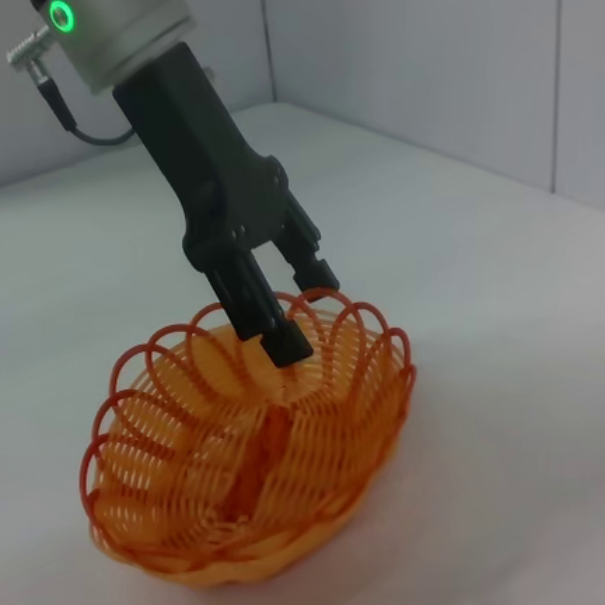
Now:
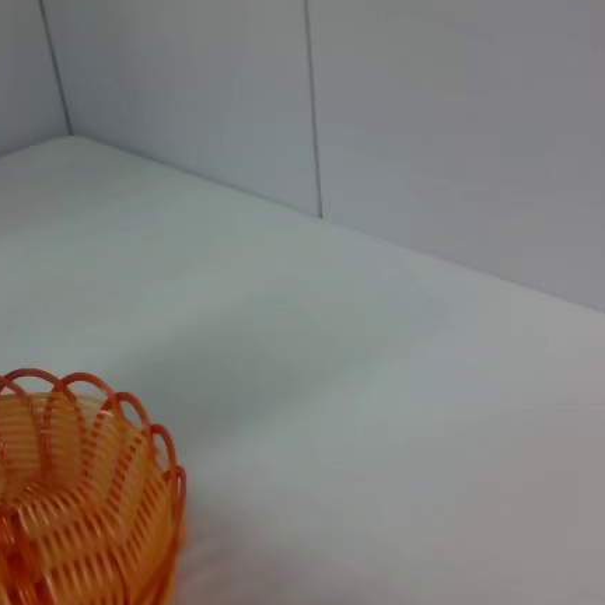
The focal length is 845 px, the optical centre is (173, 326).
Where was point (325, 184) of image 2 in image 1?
[566, 157]
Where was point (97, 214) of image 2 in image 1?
[307, 182]
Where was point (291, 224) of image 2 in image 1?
[521, 200]
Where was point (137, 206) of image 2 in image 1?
[350, 175]
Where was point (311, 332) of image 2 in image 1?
[546, 312]
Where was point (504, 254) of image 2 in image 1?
out of view
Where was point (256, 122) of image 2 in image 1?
[492, 90]
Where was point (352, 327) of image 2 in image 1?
[594, 309]
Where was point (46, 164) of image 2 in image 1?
[254, 131]
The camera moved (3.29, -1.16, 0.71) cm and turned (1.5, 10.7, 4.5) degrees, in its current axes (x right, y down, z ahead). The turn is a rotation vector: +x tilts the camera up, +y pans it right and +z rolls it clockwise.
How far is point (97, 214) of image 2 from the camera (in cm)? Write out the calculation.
Same point in image 1: (307, 182)
Lens distortion: small
With the camera's turn undone = (307, 182) rotated by (-1.5, -10.7, -4.5) degrees = (137, 202)
Parallax in x = 137 - 97 = 40 px
Pixels from centre = 137 - 173 = -36 px
Depth = (focal length * move right - pixels from centre * move ahead) / parallax = (845 * 3.29 - (-36) * 0.71) / 40 = (2780.05 - (-25.56)) / 40 = 2805.61 / 40 = 70.1 cm
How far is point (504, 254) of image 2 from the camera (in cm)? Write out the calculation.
Same point in image 1: out of view, so can't triangulate
Estimated depth: about 48.5 cm
